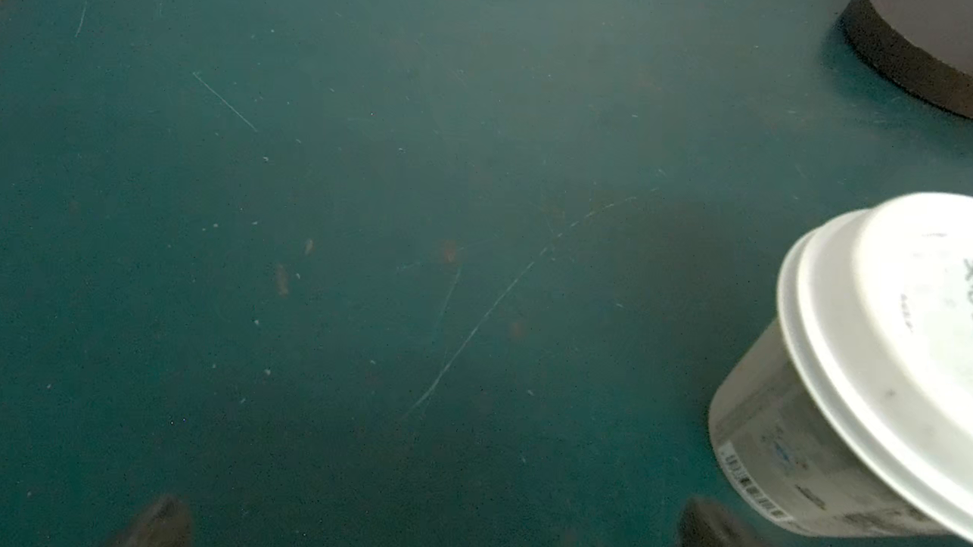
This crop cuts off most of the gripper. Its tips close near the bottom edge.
With depth held fixed, what translation aligns the gripper with the white-lidded yogurt cup (cm)?
Move 9.5 cm right and 2.4 cm up.

What is the projected distance from the fingertips to the white-lidded yogurt cup along the approach direction (cm)?
About 1.0 cm, forward only.

